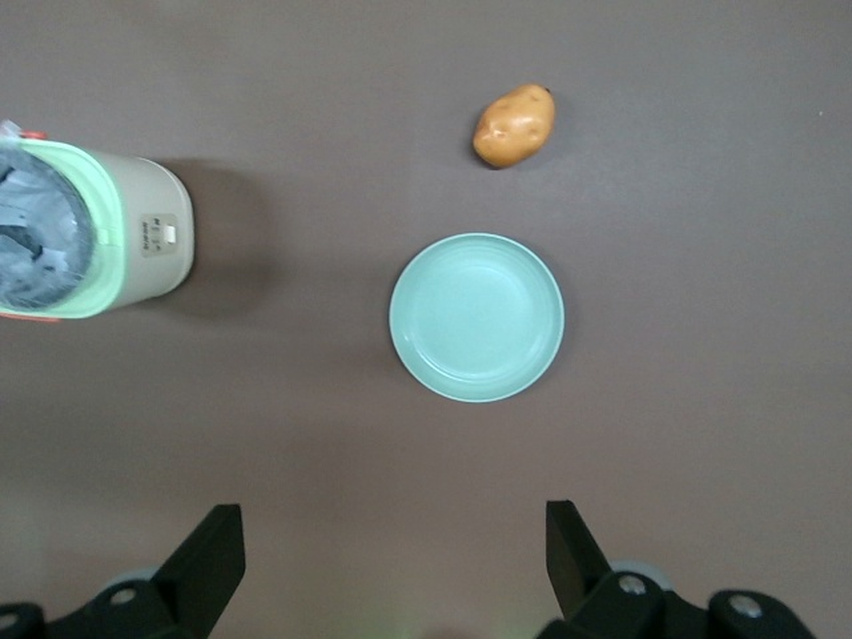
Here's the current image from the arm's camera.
Prompt: Which horizontal and vertical shift centers the end effector on the rice cooker near column 93, row 234?
Response: left 291 millimetres, up 90 millimetres

Prompt: What's the along-axis gap between the gripper tips and the rice cooker near column 93, row 234?
Response: 308 millimetres

